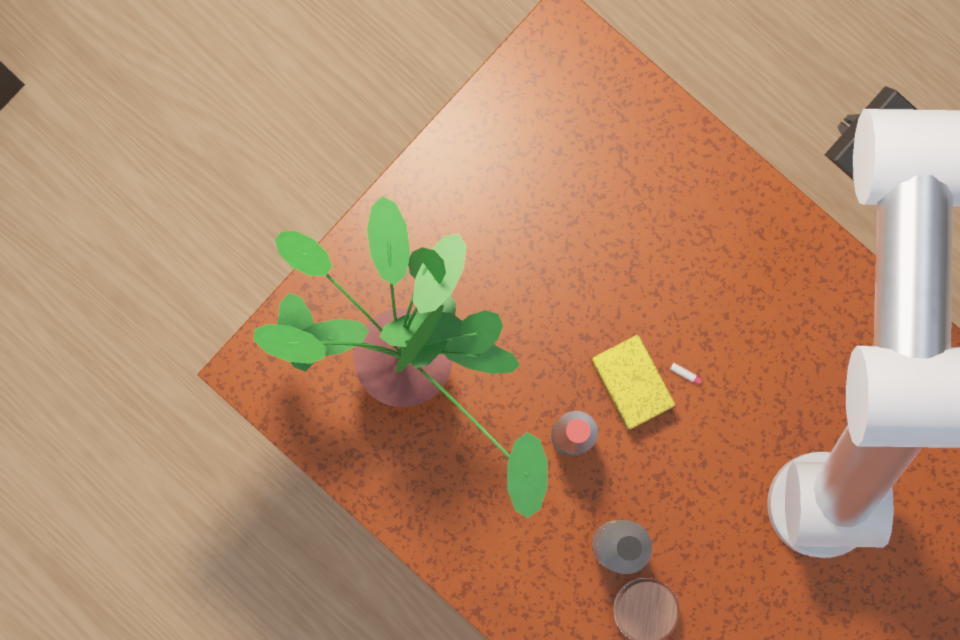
direct distance the can seen at (x=646, y=610)–the sponge seen at (x=632, y=382): 1.0 ft
direct distance the bottle seen at (x=574, y=433)–the battery seen at (x=686, y=374): 0.7 ft
direct distance pixel (x=614, y=385)–pixel (x=86, y=151): 3.8 ft
direct distance pixel (x=87, y=327)–pixel (x=653, y=378): 3.7 ft
direct distance pixel (x=779, y=483)–pixel (x=845, y=150): 1.6 ft
